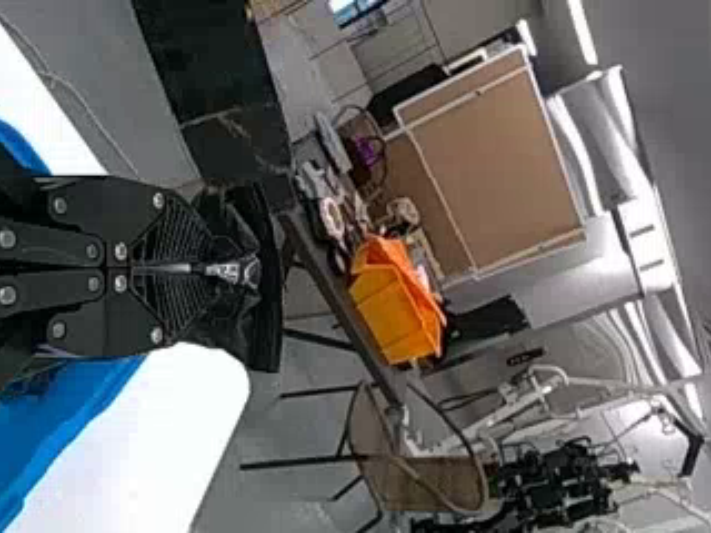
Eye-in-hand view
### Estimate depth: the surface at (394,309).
135 centimeters

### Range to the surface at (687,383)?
456 centimeters

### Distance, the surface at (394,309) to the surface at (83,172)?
92 centimeters

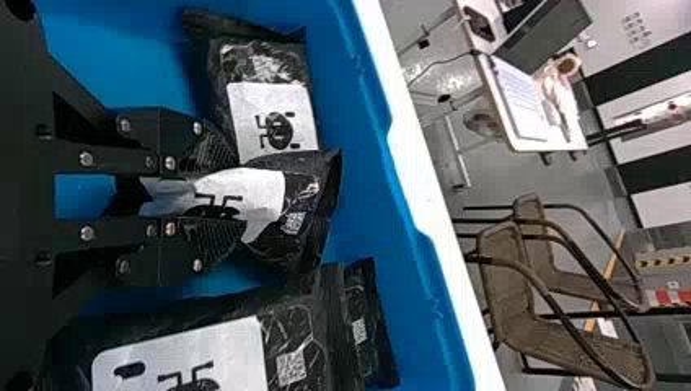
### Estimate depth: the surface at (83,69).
19 centimeters

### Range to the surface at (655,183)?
621 centimeters

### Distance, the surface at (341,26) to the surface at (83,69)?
16 centimeters

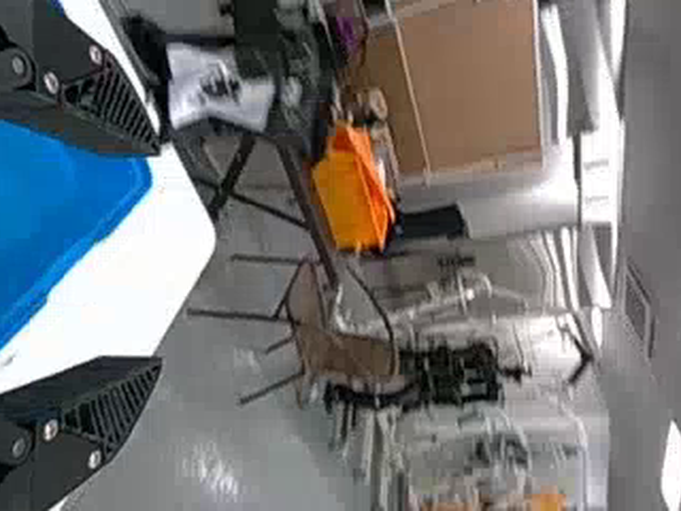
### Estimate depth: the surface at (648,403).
473 centimeters

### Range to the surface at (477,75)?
339 centimeters

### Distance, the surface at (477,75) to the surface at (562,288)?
263 centimeters

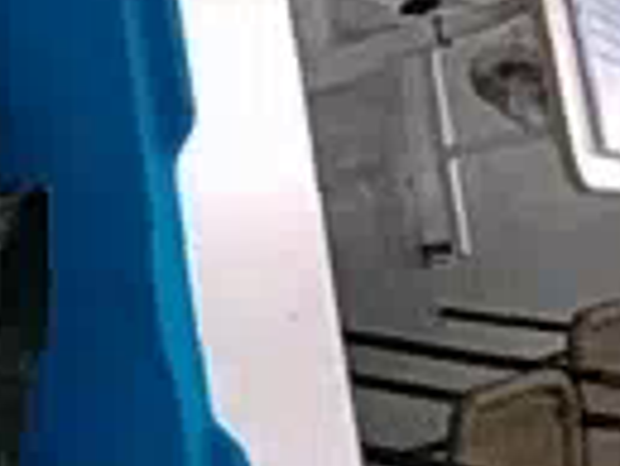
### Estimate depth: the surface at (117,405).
28 centimeters

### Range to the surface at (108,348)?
28 centimeters

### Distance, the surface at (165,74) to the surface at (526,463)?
128 centimeters

